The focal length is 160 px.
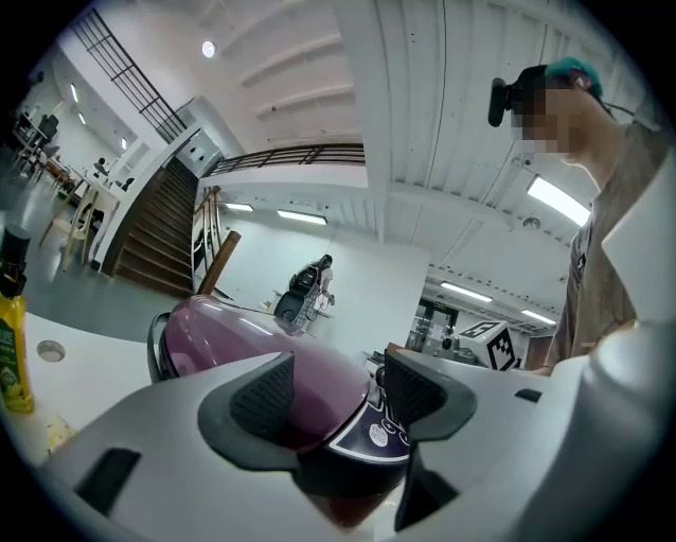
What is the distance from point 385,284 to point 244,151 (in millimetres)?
7059

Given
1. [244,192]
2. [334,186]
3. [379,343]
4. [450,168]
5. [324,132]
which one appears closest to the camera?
[450,168]

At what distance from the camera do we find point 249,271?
351.4 centimetres

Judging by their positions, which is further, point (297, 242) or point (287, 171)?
point (297, 242)

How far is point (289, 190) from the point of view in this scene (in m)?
2.564

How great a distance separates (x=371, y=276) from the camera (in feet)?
9.440

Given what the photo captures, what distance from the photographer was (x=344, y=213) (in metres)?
3.037

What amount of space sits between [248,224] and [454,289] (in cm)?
537.4

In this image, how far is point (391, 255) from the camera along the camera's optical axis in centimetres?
293.9

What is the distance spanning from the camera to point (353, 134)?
437.5 centimetres

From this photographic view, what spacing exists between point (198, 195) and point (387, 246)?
17.019 ft

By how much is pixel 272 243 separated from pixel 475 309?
6.055 meters

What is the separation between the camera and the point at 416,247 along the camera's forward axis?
288.0 centimetres

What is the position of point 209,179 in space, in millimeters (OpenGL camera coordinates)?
(-3699, 2647, -3531)

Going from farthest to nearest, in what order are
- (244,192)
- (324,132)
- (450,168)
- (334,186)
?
(324,132) → (244,192) → (334,186) → (450,168)

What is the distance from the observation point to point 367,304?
8.891ft

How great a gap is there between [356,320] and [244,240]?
3553mm

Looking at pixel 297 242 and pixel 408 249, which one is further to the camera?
pixel 297 242

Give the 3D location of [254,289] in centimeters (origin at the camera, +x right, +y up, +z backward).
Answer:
(-183.8, -39.6, -330.6)

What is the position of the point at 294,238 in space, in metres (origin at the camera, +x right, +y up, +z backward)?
(-1.008, 0.757, -3.577)

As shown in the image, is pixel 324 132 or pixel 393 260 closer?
pixel 393 260

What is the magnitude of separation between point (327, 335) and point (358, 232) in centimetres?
209.5

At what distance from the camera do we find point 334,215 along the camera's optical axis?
3231 mm
